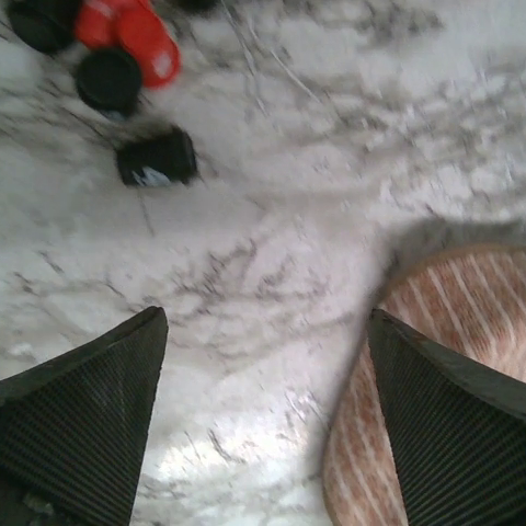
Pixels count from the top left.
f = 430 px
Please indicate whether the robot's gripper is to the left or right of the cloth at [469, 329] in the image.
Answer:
left
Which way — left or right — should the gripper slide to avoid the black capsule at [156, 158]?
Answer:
right
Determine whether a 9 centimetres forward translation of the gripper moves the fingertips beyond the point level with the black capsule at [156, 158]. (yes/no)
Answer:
no
